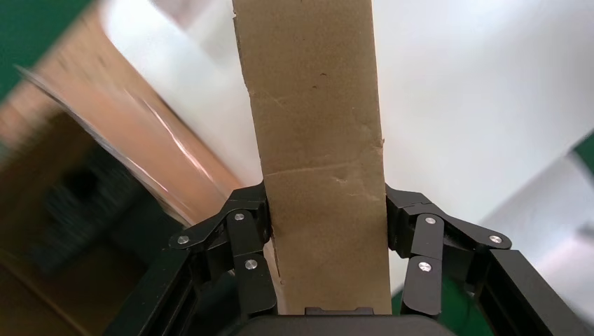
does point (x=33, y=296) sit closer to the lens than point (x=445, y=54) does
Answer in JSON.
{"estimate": false}
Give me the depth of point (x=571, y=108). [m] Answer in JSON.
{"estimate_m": 0.408}
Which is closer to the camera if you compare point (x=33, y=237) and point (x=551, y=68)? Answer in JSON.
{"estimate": "point (x=551, y=68)"}
